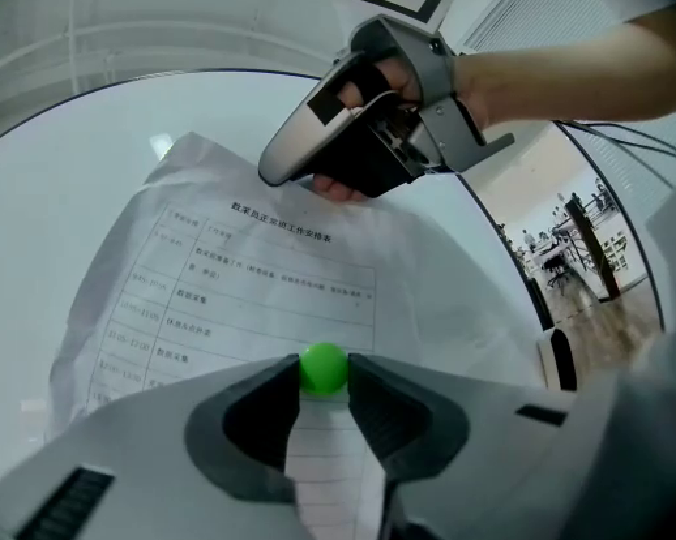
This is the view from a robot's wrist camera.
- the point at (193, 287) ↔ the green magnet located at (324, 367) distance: 0.091m.
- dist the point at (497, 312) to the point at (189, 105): 0.485m.
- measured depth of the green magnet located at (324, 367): 0.102m.
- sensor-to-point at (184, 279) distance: 0.103m.
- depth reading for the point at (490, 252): 0.266m.
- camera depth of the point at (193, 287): 0.104m.
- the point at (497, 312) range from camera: 0.221m.
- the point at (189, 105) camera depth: 0.163m.
